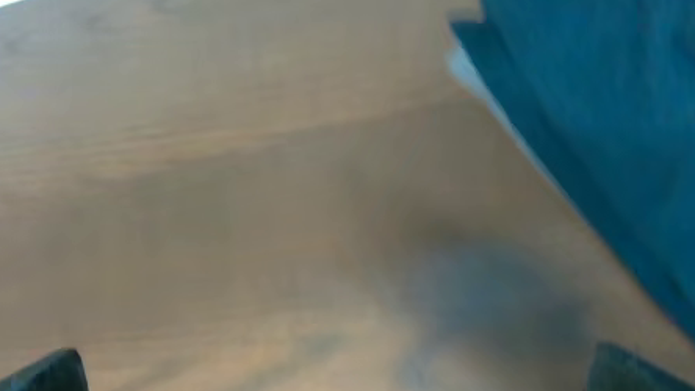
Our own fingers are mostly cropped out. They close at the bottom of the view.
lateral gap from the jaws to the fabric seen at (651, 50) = right by 22.1 centimetres
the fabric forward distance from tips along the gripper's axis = 29.4 centimetres
